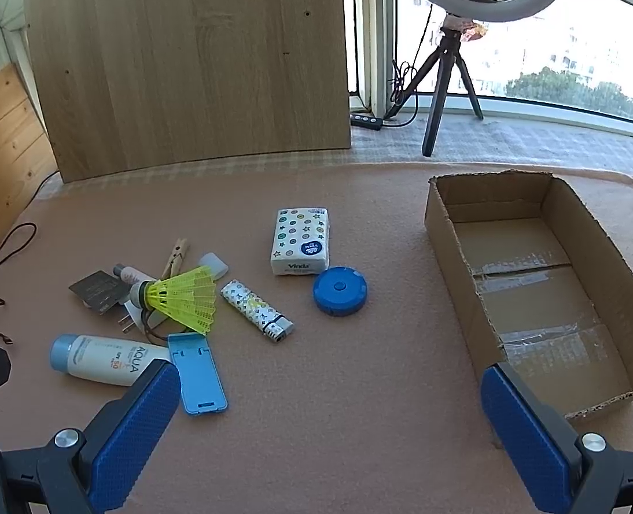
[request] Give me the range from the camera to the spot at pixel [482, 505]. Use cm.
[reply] 19.1 cm
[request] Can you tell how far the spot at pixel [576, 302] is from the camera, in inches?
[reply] 11.5 in
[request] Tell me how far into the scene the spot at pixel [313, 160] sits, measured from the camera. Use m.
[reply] 0.506 m
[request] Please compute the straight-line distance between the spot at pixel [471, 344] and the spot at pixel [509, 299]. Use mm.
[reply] 75 mm
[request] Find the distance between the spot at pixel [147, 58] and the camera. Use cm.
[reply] 43.6 cm
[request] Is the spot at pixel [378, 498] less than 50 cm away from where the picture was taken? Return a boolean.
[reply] true
